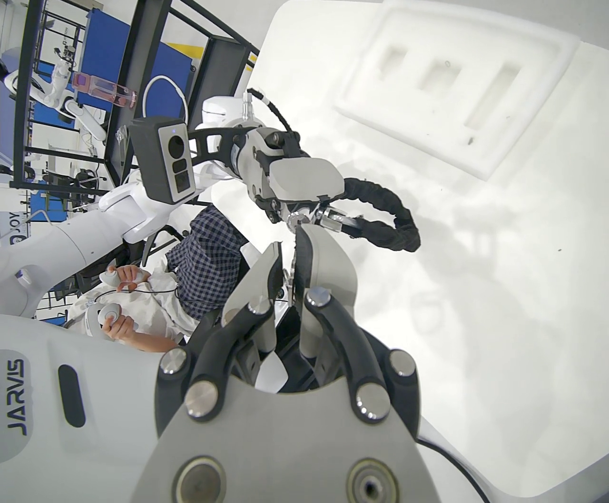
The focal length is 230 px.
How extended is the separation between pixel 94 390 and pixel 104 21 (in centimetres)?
216.5

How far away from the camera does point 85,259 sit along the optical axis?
368 millimetres

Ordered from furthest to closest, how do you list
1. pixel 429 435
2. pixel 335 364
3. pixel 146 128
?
pixel 429 435 > pixel 146 128 > pixel 335 364

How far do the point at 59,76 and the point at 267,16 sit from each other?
1.724m

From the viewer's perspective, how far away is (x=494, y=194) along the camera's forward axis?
32.2 cm

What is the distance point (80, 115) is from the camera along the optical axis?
1.907 meters

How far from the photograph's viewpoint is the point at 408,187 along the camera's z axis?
39.7 cm

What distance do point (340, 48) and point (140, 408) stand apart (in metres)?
0.698

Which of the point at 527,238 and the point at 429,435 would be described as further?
the point at 429,435

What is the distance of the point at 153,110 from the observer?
174.9cm

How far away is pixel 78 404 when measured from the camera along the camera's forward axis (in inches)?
7.83

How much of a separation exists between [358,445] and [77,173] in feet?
17.441

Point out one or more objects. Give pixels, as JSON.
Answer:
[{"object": "white robot casing", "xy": [16, 397]}]

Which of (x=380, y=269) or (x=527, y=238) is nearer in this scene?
(x=527, y=238)

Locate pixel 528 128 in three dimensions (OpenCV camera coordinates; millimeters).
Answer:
(334, -161, 292)

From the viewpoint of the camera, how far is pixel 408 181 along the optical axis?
39.6cm

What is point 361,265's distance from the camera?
0.454 metres

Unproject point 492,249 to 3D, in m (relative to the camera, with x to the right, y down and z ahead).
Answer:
(0.297, 0.013, 0.325)
